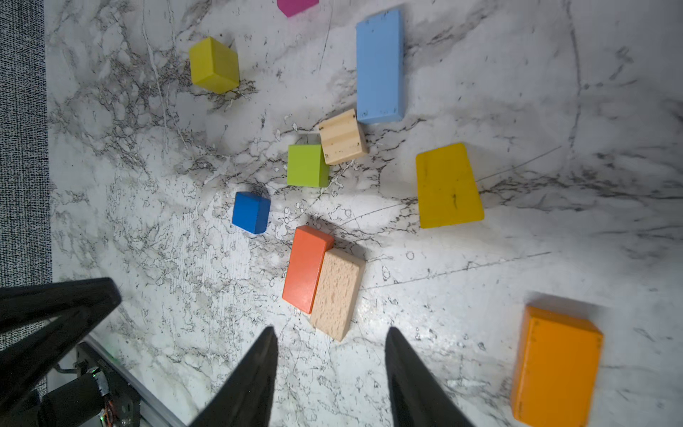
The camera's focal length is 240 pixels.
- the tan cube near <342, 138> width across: 31 mm
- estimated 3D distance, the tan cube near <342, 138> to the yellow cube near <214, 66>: 132 mm
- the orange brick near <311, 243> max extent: 63 mm
